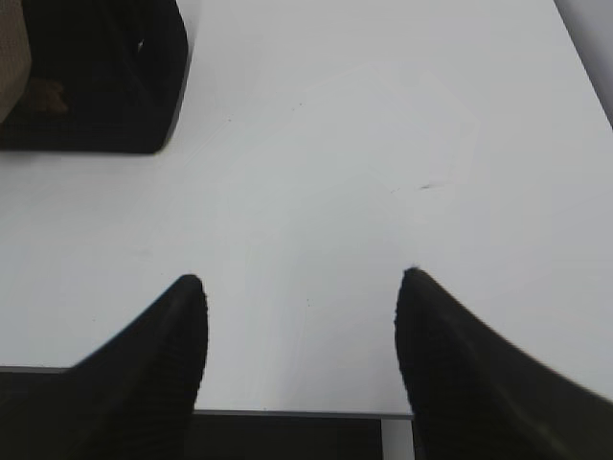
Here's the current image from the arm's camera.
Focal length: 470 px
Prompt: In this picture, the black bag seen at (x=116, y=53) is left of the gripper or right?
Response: Left

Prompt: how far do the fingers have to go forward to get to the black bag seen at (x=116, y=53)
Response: 26.8 cm

